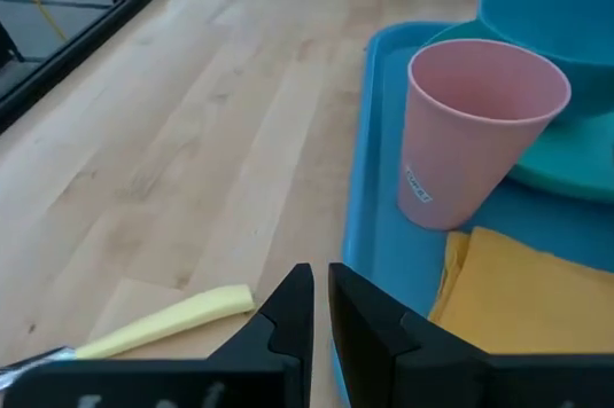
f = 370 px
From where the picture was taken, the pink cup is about 0.193 metres away.
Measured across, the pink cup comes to 0.077 metres.
